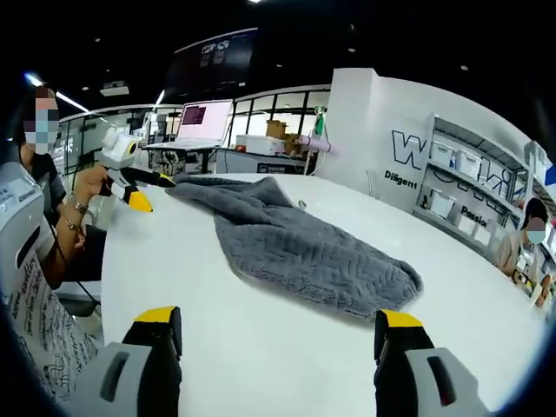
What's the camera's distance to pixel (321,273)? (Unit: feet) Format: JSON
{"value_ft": 0.8}

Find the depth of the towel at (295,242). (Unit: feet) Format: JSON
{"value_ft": 0.9}

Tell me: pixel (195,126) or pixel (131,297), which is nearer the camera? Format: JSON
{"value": "pixel (131,297)"}

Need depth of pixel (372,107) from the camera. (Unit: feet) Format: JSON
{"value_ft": 7.4}

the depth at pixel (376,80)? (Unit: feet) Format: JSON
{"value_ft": 6.7}

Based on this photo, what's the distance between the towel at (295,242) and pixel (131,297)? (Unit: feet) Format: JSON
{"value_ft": 0.8}

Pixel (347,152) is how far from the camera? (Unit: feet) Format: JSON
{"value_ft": 8.9}

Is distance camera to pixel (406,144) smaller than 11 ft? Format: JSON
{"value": true}

